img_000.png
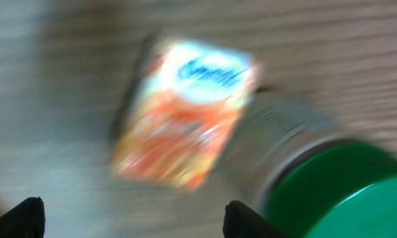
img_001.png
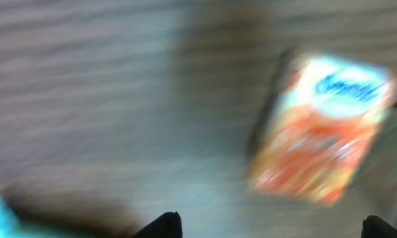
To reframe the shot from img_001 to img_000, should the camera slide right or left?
right

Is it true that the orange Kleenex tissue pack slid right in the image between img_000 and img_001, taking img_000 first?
yes

